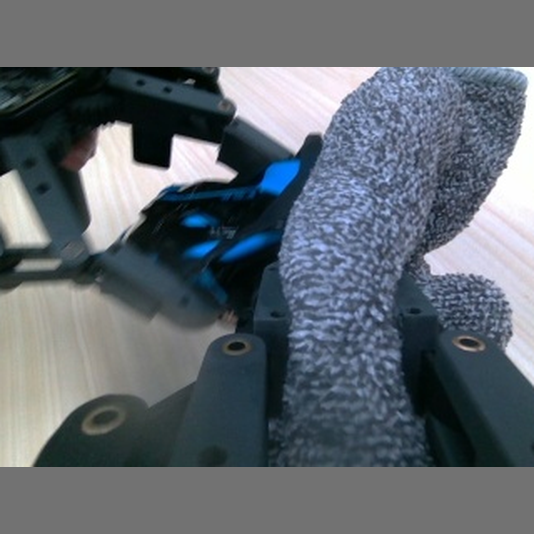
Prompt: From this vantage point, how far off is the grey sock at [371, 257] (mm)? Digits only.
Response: 72

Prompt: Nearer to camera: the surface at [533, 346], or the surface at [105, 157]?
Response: surface at [533, 346]

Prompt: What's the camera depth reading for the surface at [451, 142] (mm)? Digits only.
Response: 98

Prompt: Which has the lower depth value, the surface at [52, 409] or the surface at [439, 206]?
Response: surface at [439, 206]

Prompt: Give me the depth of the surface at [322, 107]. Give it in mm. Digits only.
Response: 361

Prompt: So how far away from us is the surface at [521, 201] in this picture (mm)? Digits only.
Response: 230

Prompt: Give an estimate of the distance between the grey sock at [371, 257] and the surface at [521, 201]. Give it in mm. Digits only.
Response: 222

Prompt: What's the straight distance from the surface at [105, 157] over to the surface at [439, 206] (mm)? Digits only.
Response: 406

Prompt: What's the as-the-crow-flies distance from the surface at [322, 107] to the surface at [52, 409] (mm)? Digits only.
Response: 339

